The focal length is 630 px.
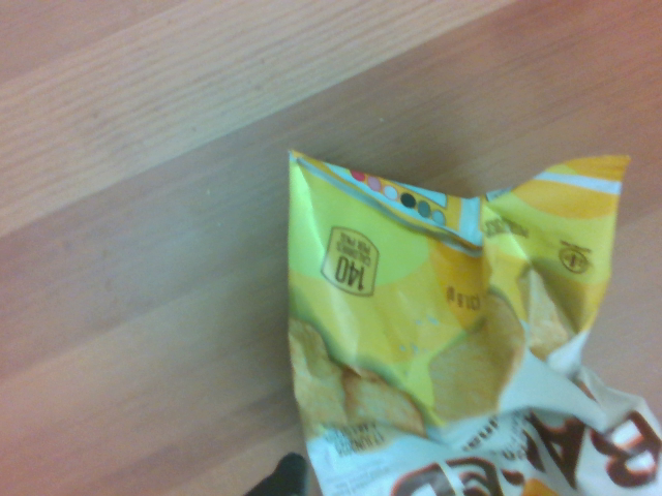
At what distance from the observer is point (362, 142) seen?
0.692 ft

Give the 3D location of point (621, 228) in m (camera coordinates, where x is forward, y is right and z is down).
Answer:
(0.220, 0.101, -0.004)

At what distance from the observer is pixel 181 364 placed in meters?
0.210

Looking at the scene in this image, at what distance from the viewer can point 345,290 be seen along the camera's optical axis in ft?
0.512

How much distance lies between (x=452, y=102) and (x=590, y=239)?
0.285 ft

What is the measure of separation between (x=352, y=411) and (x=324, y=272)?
3.5cm

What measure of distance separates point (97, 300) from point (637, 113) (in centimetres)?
19.3

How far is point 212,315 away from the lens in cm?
21.0

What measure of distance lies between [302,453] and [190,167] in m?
0.104

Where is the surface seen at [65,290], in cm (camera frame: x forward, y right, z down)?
(20.5, -8.7, 1.6)

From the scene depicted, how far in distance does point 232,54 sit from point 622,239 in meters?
0.148

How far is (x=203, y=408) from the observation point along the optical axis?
0.212 metres

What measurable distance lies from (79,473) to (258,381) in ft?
0.215

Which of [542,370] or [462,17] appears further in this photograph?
[462,17]

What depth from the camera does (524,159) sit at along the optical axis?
0.216 meters

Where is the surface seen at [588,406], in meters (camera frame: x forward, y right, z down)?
(0.141, 0.057, 0.037)

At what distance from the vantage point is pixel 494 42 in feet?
0.698

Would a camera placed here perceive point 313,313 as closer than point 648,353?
Yes

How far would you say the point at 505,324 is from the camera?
0.472ft

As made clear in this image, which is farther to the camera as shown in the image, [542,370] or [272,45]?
[272,45]

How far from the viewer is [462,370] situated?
0.149m
